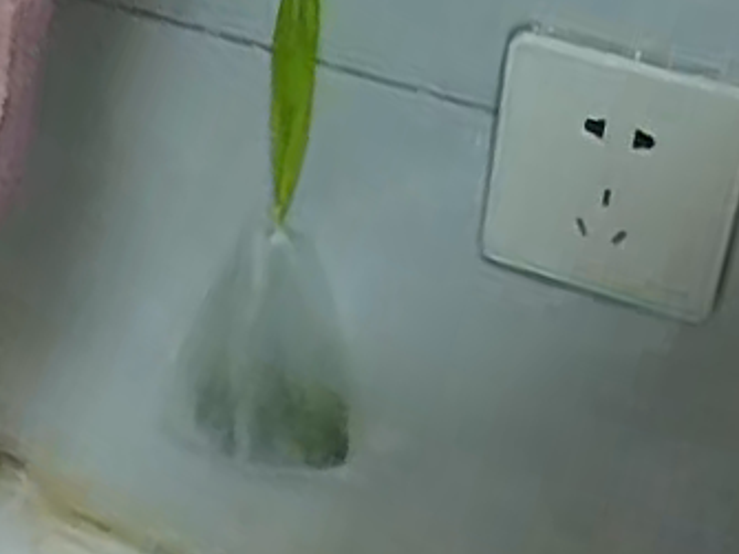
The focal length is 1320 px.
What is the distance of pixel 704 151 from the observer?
0.430m

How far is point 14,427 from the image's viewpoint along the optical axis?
0.671 meters

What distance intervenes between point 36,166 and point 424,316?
7.36 inches

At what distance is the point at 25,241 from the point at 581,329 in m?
0.263

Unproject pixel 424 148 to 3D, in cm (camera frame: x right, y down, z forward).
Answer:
(2.0, -4.7, 48.7)

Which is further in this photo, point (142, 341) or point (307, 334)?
point (142, 341)

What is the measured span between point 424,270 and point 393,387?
0.068 meters

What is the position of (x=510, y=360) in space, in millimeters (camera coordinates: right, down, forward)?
(57, 34, 527)

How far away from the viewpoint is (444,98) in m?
0.471

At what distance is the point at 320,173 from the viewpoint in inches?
19.76

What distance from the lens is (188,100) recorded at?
53.0 cm

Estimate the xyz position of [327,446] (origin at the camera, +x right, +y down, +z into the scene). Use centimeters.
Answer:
(-1.7, 7.1, 55.2)

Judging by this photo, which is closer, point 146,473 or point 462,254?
point 462,254

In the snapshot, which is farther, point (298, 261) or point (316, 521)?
point (316, 521)

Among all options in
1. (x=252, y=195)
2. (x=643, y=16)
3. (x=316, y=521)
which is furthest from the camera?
(x=316, y=521)

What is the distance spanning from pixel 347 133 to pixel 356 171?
0.60 inches

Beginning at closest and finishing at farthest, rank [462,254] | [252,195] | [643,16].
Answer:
[643,16] → [462,254] → [252,195]

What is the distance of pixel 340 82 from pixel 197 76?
0.066 meters

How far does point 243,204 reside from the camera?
1.837 ft

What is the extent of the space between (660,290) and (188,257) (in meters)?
0.222

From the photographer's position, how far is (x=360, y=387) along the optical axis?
56.3 centimetres

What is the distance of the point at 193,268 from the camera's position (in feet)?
1.947

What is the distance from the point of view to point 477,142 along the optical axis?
0.472m
